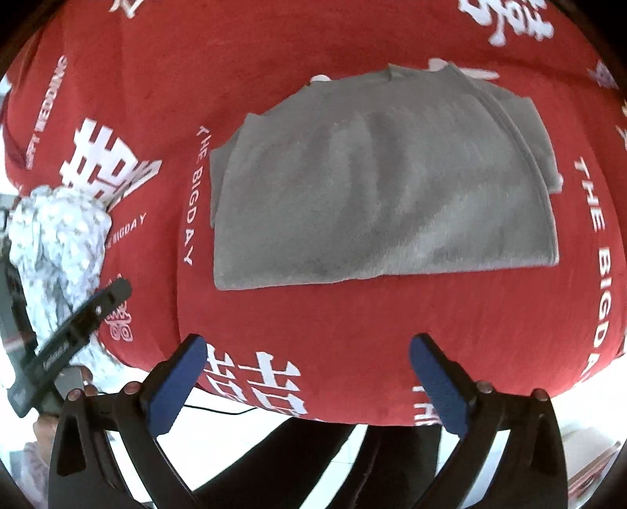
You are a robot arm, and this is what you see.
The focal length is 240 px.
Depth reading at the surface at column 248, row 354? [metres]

0.301

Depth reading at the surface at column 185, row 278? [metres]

0.371

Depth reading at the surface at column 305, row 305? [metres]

0.266

